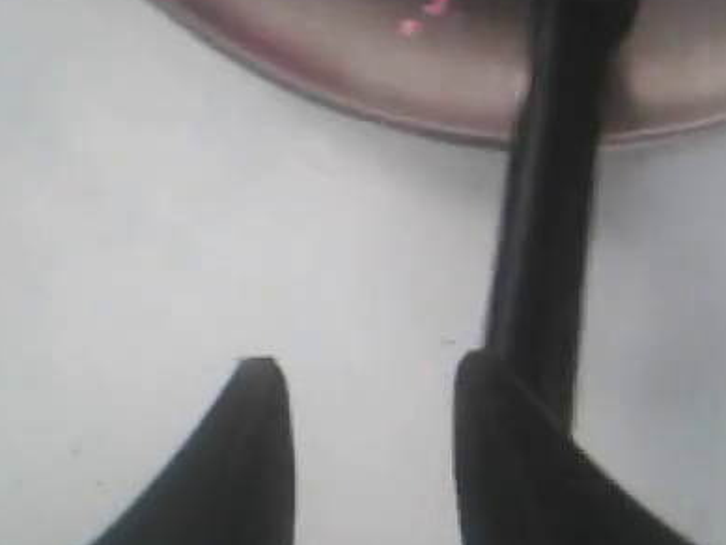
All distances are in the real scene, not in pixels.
Point (111,223) is how far from point (644,251)? I get 13.1 cm.
Is the gap between the camera and point (79,303) smaller than 20 cm? no
How far is point (644,251) from where the picture was taken? That's 21.8 cm.
In this picture, how far from the camera is point (247,79)? It's roughly 21.6 cm from the lens.
Is point (631,99) more distant from the camera than 10 cm? yes
Give the 3D distance separating point (355,211) and point (631,99). Roughly 6.8 cm.
